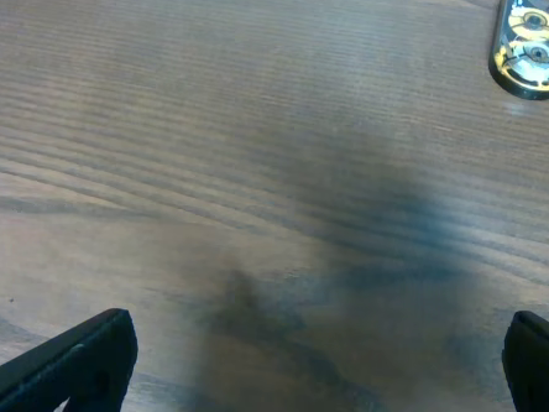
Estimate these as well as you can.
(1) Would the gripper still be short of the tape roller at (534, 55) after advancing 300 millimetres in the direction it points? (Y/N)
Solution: N
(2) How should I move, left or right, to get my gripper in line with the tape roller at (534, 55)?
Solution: Right!
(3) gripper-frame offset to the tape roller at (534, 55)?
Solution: Right: 123 millimetres, up: 42 millimetres, forward: 165 millimetres
